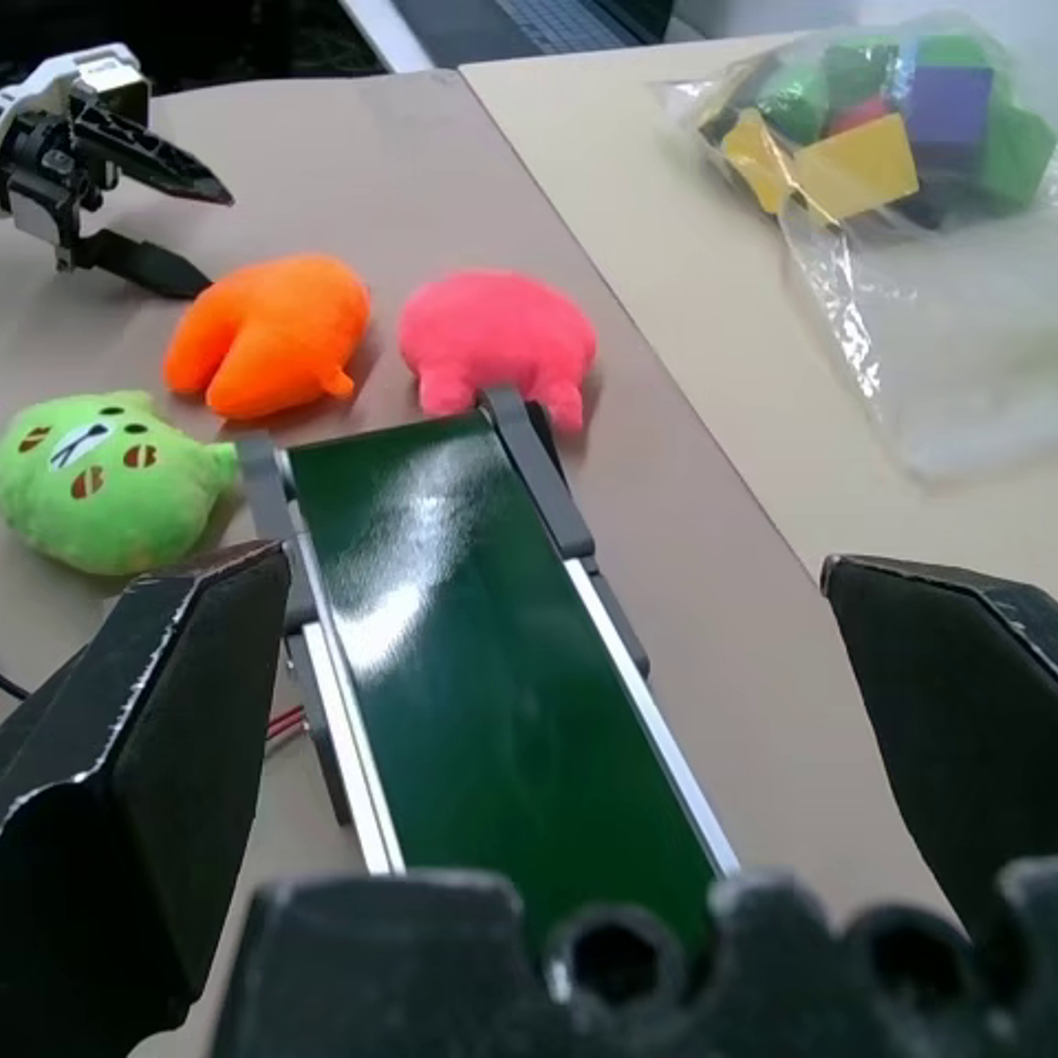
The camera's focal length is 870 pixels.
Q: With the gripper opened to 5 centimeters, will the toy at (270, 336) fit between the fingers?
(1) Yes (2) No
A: 2
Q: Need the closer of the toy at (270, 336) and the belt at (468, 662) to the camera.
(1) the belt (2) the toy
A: 1
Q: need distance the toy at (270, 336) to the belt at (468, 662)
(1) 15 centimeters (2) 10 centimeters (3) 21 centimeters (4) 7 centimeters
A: 3
